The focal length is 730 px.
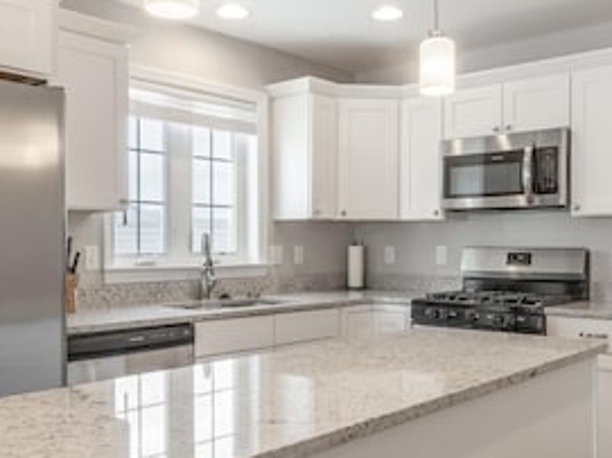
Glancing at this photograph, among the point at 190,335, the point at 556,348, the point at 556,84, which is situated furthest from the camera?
the point at 556,84

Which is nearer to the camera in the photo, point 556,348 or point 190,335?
point 556,348

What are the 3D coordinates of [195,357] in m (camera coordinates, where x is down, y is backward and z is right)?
(0.58, -3.22, -0.49)

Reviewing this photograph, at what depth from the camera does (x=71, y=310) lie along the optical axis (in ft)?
10.9

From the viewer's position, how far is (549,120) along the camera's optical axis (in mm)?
3876

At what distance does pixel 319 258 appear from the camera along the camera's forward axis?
4.88m

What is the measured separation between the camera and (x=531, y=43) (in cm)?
430

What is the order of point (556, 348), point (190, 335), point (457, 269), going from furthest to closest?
point (457, 269)
point (190, 335)
point (556, 348)

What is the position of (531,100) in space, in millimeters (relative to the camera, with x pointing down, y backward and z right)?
(-689, -3944, 1224)

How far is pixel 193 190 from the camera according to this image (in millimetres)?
4196

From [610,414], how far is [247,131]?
2.59 metres

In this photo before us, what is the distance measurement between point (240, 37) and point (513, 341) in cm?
279

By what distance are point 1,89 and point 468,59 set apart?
3.01m

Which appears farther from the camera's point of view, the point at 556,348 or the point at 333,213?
the point at 333,213

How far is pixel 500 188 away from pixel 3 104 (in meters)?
2.60

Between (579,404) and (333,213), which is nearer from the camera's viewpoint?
(579,404)

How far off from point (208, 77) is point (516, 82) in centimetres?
171

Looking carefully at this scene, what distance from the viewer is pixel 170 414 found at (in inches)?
52.9

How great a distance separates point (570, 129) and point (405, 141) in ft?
3.44

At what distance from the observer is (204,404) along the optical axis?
1409mm

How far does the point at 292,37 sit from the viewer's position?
4375 mm

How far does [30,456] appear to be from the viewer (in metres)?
1.08

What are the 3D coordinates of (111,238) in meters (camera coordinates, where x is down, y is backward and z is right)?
(0.05, -3.67, -0.97)
